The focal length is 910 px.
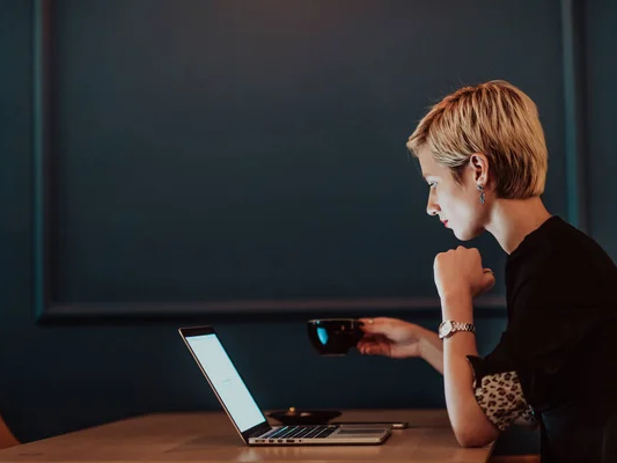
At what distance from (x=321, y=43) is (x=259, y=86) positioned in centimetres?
21

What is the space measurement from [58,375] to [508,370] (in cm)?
148

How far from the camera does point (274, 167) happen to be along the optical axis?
2577mm

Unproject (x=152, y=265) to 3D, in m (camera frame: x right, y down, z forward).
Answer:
(-0.45, 0.10, 2.59)

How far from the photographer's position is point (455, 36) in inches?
101

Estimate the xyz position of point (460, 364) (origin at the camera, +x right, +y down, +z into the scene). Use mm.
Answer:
(278, 243, 1670)

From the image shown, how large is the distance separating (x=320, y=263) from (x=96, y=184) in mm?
687

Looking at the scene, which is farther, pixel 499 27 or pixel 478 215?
pixel 499 27

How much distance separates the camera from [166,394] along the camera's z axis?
8.47 ft

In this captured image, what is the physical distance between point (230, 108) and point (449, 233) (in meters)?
0.71

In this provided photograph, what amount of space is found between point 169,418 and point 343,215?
0.73m

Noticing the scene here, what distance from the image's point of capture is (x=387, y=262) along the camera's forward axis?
2.53 meters

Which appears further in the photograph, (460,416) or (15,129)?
(15,129)

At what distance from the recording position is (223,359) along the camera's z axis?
2013 mm

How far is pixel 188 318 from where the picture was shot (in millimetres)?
2562

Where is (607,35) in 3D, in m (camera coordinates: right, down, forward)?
(0.82, -0.54, 2.51)

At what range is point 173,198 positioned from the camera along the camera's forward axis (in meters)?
2.60

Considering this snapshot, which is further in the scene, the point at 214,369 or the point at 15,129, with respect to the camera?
the point at 15,129

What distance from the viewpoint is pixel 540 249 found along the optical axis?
170 cm

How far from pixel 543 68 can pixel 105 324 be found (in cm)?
142

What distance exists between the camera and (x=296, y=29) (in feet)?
8.51
